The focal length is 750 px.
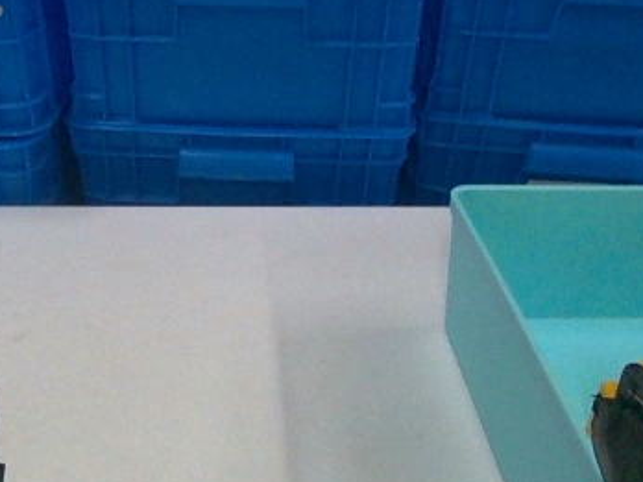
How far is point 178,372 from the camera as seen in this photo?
1.511 feet

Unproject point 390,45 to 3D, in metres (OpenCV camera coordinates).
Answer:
(0.056, -0.163, 0.626)

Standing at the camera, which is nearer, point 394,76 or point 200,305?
point 200,305

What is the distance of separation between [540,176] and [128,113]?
15.12 inches

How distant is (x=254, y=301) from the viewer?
52.9 cm

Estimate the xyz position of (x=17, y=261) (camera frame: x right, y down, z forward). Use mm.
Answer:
(-231, 16, 549)

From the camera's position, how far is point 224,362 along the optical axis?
0.472 m

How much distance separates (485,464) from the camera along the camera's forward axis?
0.417 meters

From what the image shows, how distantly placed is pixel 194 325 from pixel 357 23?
283 millimetres

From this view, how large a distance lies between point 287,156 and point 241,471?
12.78 inches

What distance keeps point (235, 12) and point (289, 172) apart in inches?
5.80

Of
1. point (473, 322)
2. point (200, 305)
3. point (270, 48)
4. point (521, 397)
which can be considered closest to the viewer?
point (521, 397)

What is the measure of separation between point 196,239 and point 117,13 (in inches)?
7.74

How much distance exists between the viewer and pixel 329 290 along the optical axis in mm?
545

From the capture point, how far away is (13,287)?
0.523 meters

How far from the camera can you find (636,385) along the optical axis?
102 mm

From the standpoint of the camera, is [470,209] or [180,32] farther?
[180,32]

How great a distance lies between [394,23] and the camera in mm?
615

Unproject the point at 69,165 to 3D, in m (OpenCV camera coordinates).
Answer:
(-0.235, -0.071, 0.675)

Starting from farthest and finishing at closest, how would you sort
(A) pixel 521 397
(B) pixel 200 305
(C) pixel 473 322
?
(B) pixel 200 305 > (C) pixel 473 322 > (A) pixel 521 397

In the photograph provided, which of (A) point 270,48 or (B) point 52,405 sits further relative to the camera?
(A) point 270,48

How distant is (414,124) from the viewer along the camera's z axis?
26.90 inches

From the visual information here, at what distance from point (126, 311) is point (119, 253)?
7.4 centimetres
